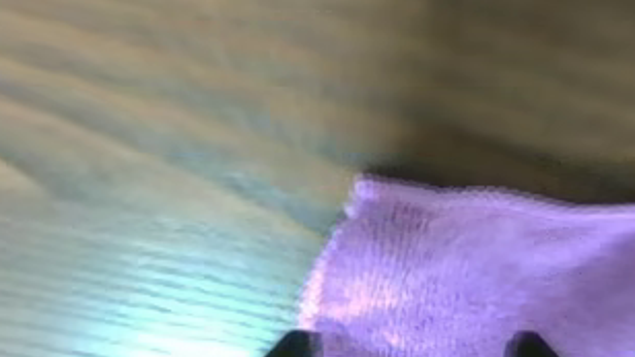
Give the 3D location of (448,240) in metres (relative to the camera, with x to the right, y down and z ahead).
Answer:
(0.035, 0.016, 0.175)

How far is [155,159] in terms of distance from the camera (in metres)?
0.182

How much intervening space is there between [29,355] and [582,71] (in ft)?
0.537

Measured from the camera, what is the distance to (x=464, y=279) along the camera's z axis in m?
0.175

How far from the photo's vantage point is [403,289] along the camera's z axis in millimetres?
177

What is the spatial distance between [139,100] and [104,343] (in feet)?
0.211

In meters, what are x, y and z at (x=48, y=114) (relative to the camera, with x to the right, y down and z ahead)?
(-0.069, -0.017, 0.184)

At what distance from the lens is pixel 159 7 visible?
0.179 meters

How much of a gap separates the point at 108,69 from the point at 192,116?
25 millimetres

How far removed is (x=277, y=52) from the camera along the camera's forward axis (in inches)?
6.96

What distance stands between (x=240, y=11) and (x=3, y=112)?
2.63 inches

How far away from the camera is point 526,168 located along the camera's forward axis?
17.3cm

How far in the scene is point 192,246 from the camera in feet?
0.601

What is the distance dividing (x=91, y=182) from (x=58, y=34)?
0.040 meters

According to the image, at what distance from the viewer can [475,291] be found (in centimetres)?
17.6

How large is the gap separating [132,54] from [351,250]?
0.077m

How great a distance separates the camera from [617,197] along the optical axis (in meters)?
0.171

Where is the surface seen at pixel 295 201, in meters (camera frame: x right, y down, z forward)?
(-0.005, 0.006, 0.180)
